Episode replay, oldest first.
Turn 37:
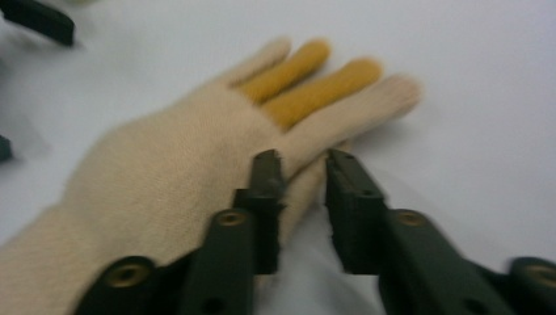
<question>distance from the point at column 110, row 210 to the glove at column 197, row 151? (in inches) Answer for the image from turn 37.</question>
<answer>1.6 inches.</answer>
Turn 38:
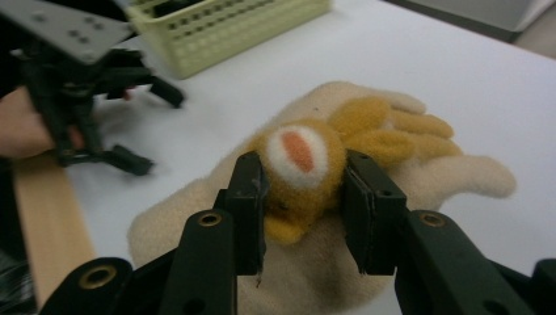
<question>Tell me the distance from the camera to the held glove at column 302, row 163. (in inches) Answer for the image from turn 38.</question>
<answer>3.5 inches.</answer>
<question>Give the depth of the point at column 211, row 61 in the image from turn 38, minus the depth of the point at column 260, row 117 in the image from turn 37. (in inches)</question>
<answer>9.5 inches.</answer>
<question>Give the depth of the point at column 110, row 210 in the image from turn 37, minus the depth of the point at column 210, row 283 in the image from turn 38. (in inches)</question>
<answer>2.4 inches.</answer>
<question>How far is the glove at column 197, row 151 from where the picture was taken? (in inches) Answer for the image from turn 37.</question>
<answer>5.0 inches.</answer>
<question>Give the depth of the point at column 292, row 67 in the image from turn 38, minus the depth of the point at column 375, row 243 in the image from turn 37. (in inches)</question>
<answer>11.5 inches.</answer>
